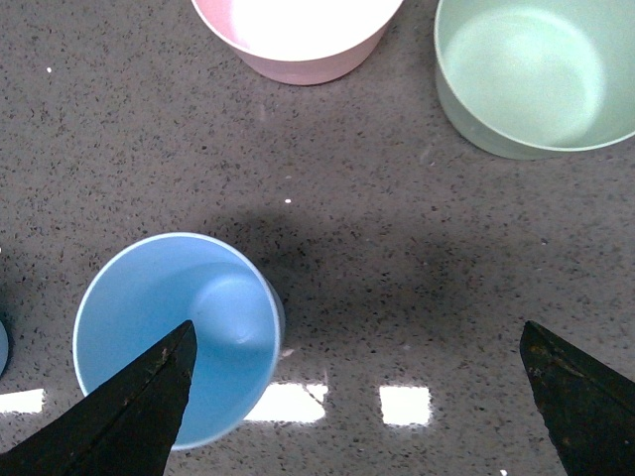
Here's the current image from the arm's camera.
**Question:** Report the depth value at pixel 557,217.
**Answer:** It's about 21.8 cm away.

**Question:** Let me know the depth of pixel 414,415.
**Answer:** Somewhere near 20.8 cm.

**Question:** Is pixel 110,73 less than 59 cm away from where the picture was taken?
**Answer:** yes

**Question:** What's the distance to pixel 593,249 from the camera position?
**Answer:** That's 21.5 cm.

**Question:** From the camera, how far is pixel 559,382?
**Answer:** Roughly 8.5 cm from the viewpoint.

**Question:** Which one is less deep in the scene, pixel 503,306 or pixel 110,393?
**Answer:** The nearer one is pixel 110,393.

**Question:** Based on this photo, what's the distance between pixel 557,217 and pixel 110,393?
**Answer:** I'd say 22.9 cm.

